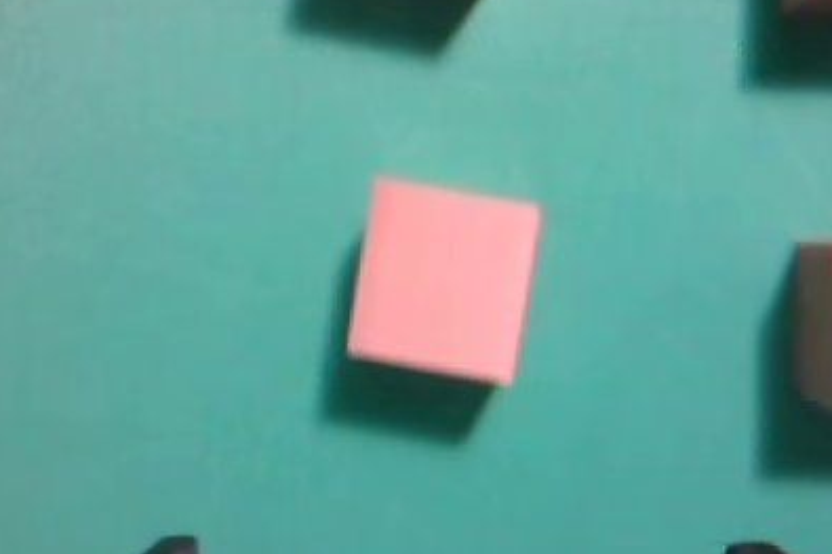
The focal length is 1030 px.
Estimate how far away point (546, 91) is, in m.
0.207
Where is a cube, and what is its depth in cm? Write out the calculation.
Location: (445, 281)
Endpoints: (428, 371), (461, 191)
Span in pixels = √((461 − 428)² + (371 − 191)²) = 183 px
Real span ≈ 3.3 cm
Depth = focal length × real span ÷ span in pixels = 1030 × 3.3 ÷ 183 = 18.6 cm
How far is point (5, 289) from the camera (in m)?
0.211
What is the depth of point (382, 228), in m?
0.182
